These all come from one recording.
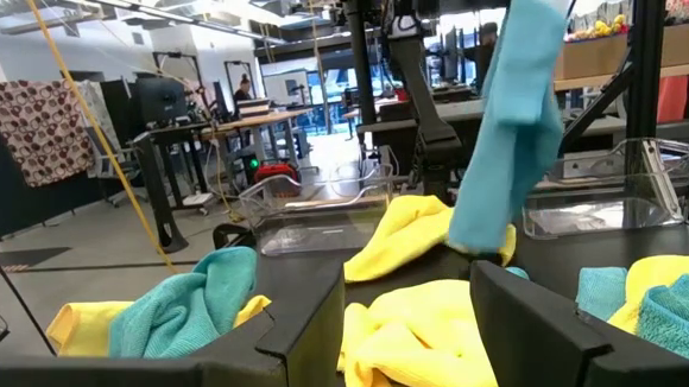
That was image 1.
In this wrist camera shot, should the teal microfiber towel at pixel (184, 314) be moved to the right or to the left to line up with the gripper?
Right

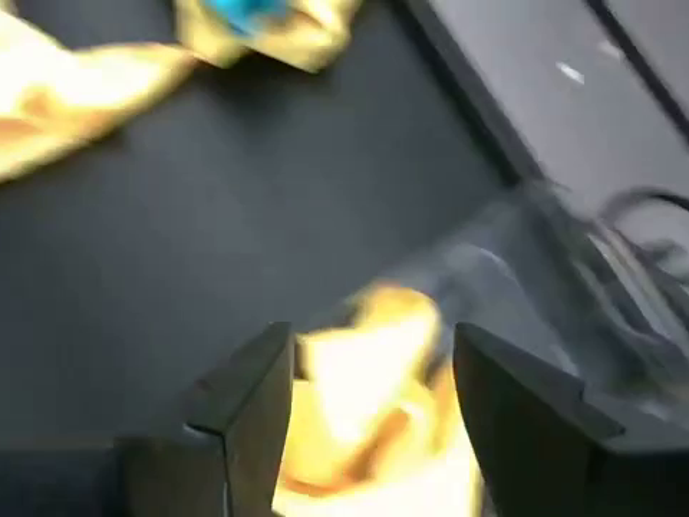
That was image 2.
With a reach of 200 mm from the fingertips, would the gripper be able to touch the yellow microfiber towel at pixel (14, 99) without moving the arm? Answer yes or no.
No

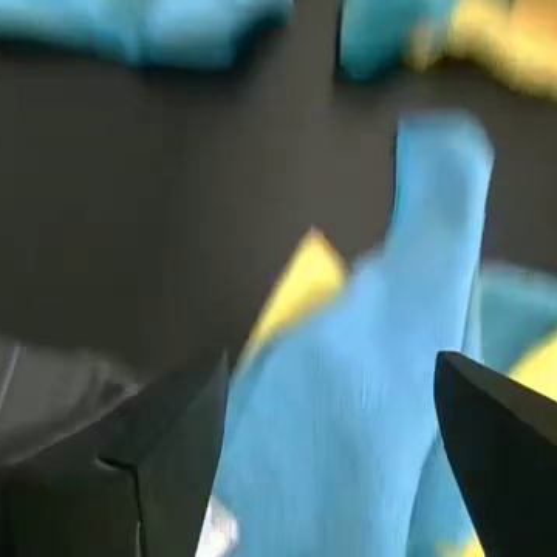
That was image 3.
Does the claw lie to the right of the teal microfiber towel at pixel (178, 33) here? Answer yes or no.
Yes

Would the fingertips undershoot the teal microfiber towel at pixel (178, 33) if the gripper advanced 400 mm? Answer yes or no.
No

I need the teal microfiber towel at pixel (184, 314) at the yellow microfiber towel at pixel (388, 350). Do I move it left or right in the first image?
Right

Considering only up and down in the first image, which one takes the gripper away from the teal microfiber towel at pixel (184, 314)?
Up

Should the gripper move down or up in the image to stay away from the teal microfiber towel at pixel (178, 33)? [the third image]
Down

